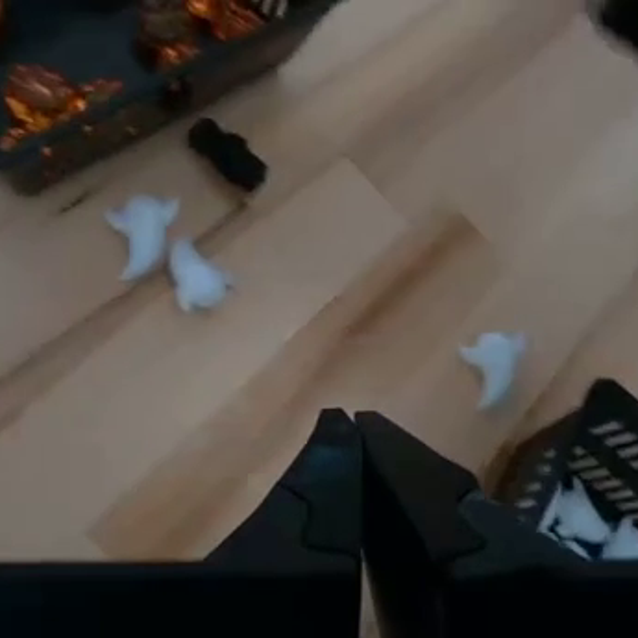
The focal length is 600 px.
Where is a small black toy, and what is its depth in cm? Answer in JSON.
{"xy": [219, 145], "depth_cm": 23.2}
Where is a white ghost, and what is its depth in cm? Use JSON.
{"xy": [141, 220], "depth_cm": 21.7}
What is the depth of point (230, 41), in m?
0.20
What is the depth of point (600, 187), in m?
0.30
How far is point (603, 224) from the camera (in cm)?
29.8
